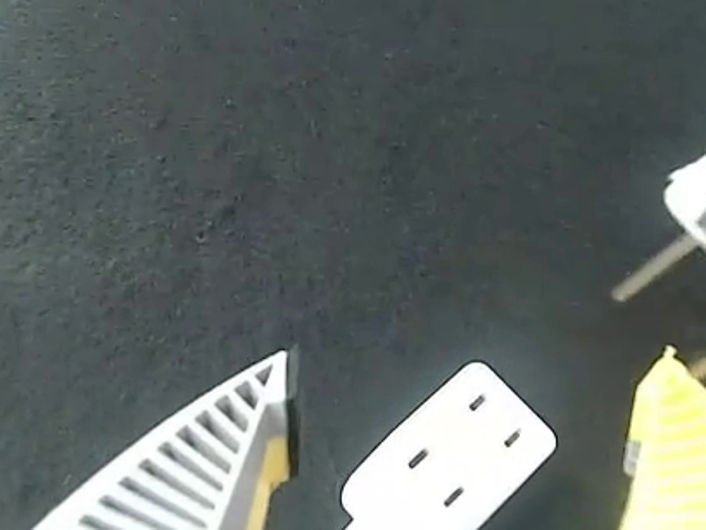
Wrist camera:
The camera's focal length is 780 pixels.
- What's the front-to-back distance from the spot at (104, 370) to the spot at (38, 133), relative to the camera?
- 1.5 inches
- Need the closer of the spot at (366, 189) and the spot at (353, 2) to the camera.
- the spot at (366, 189)
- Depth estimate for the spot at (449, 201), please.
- 10.3 inches
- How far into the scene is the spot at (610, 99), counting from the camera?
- 11.4 inches
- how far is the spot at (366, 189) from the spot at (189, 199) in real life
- 2.3 inches
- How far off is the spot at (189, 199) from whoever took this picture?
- 10.1 inches
